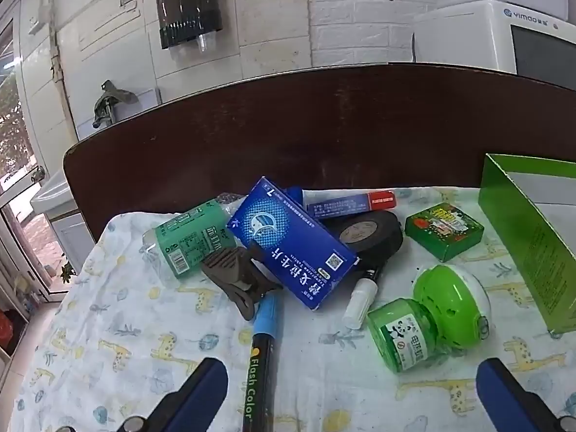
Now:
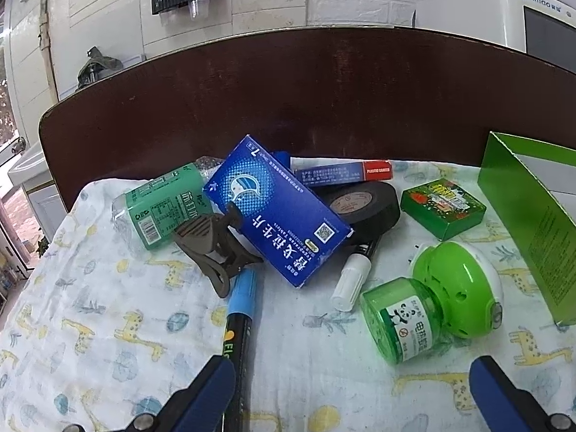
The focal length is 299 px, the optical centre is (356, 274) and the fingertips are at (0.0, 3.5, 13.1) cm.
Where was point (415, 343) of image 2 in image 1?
[412, 354]
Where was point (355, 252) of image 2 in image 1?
[363, 276]
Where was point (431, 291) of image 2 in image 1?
[426, 309]
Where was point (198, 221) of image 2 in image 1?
[223, 254]
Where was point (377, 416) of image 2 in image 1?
[382, 418]
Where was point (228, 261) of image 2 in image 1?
[251, 288]
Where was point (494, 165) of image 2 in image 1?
[491, 185]
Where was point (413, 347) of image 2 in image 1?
[410, 357]
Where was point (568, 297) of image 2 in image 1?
[559, 307]
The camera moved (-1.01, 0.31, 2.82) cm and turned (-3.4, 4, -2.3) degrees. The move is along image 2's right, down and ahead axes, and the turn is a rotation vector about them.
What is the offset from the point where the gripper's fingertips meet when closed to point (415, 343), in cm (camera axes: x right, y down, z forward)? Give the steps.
In image 1: (412, 354)
Lens distortion: small
With the camera's turn undone = (412, 354) rotated by (3.4, -4, 2.3) degrees = (387, 336)
Disparity in x = 387 − 415 = -28 px
Pixels from centre = 387 − 356 = 31 px
Depth = (focal length × move right − pixels from centre × move ahead) ÷ disparity = (299 × (-1.01) − 31 × 2.82) ÷ (-28) = (-301.99 − 87.42) ÷ (-28) = -389.41 ÷ (-28) = 13.9 cm
Right of the camera = (x − centre x) × depth ÷ focal length = (415 − 356) × 13.9 ÷ 299 = 2.7 cm
Down from the camera = (y − centre y) × depth ÷ focal length = (343 − 274) × 13.9 ÷ 299 = 3.2 cm
Offset = (right, down, depth) − fingertips = (2.7, 3.2, 13.9) − (0.0, 3.5, 13.1) = (2.7, -0.3, 0.8) cm
Is that point where the fingertips would close? maybe
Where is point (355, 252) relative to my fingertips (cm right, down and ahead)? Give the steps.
In image 1: (363, 276)
Lens distortion: small
With the camera's turn undone = (363, 276) rotated by (3.4, -4, 2.3) degrees = (342, 258)
Disparity in x = 342 − 355 = -13 px
Pixels from centre = 342 − 356 = -14 px
Depth = (focal length × move right − pixels from centre × move ahead) ÷ disparity = (299 × (-1.01) − (-14) × 2.82) ÷ (-13) = (-301.99 − (-39.48)) ÷ (-13) = -262.51 ÷ (-13) = 20.2 cm
Right of the camera = (x − centre x) × depth ÷ focal length = (355 − 356) × 20.2 ÷ 299 = -0.1 cm
Down from the camera = (y − centre y) × depth ÷ focal length = (252 − 274) × 20.2 ÷ 299 = -1.5 cm
Offset = (right, down, depth) − fingertips = (-0.1, -1.5, 20.2) − (0.0, 3.5, 13.1) = (-0.1, -5.0, 7.1) cm
Is that point where the fingertips would close? no
